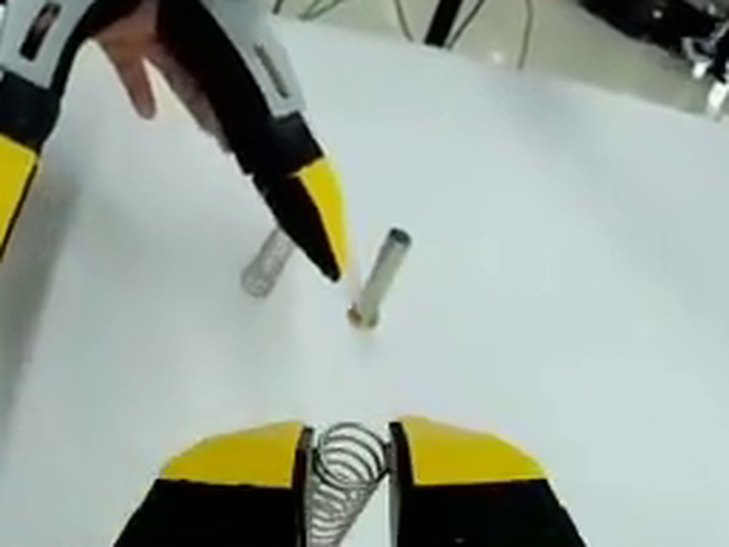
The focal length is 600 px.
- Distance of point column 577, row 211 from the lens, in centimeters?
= 46.8
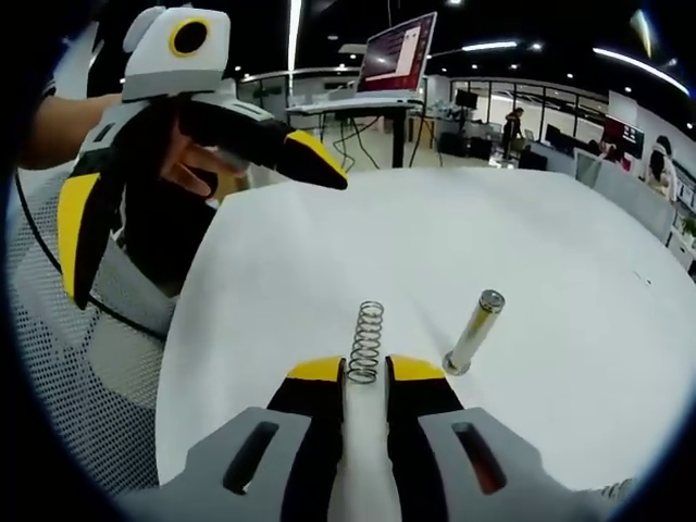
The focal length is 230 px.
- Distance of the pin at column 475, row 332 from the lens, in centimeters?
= 9.4
